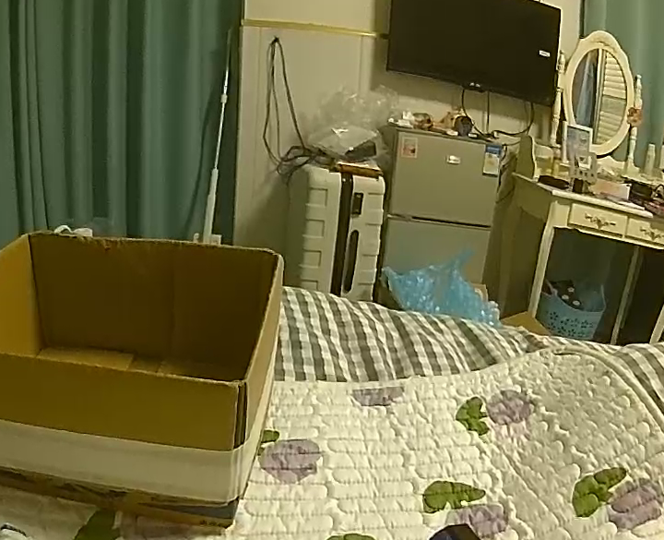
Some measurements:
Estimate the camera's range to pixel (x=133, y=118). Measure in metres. 2.11
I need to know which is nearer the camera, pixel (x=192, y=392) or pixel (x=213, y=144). pixel (x=192, y=392)
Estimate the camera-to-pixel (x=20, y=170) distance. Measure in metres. 2.02
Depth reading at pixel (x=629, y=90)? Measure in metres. 2.15
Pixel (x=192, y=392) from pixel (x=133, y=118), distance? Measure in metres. 2.08
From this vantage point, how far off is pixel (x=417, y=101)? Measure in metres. 2.16
